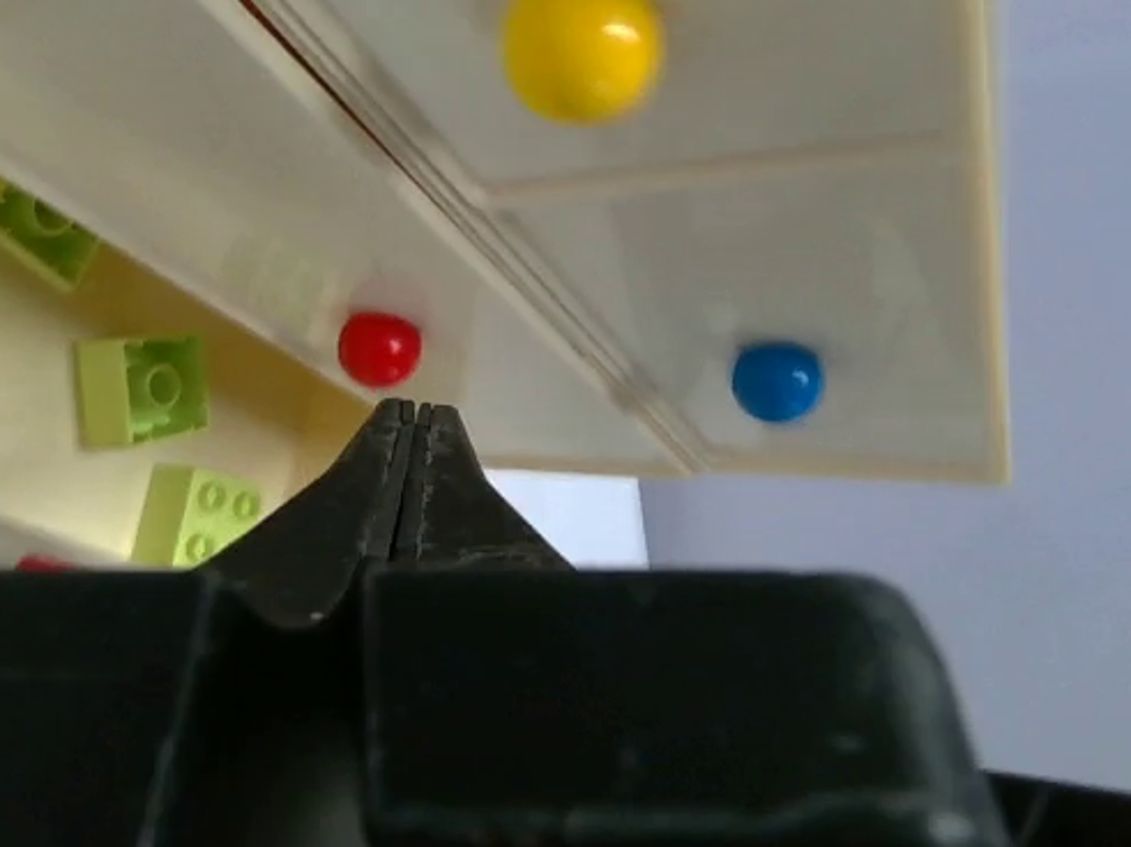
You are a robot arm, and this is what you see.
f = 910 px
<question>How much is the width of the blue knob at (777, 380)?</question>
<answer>Roughly 1.9 centimeters.</answer>
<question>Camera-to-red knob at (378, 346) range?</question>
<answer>The red knob at (378, 346) sits about 20.2 centimeters away.</answer>
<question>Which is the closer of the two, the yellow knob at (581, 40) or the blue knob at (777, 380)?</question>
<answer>The yellow knob, I think.</answer>
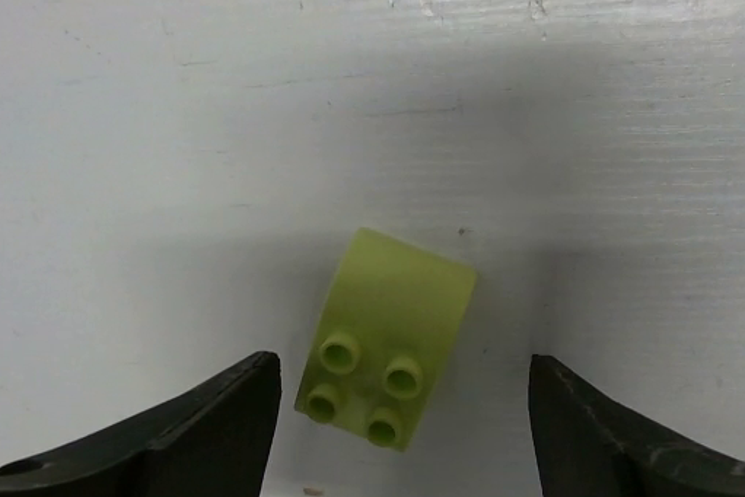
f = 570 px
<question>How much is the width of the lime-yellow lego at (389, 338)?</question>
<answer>Roughly 3.1 centimeters.</answer>
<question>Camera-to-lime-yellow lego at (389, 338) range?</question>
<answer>The lime-yellow lego at (389, 338) sits about 13.2 centimeters away.</answer>
